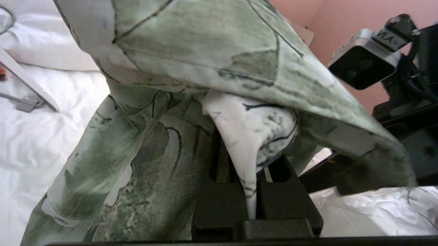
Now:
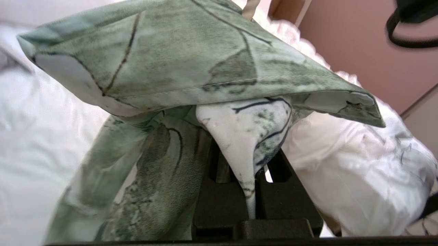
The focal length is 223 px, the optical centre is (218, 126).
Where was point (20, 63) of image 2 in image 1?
[49, 101]
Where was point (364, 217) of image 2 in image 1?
out of view
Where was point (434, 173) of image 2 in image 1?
out of view
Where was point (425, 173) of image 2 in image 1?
[435, 215]
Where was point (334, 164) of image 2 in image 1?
[340, 201]
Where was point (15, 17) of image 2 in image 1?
[49, 60]
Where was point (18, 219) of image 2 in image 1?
out of view
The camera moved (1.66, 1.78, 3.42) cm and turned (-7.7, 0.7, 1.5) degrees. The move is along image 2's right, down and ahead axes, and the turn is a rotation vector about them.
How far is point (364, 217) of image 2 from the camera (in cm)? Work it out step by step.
Same point in image 1: out of view, so can't triangulate
Depth by eye ≈ 88.9 cm
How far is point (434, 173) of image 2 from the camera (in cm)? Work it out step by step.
Same point in image 1: out of view, so can't triangulate
Depth by eye ≈ 108.8 cm
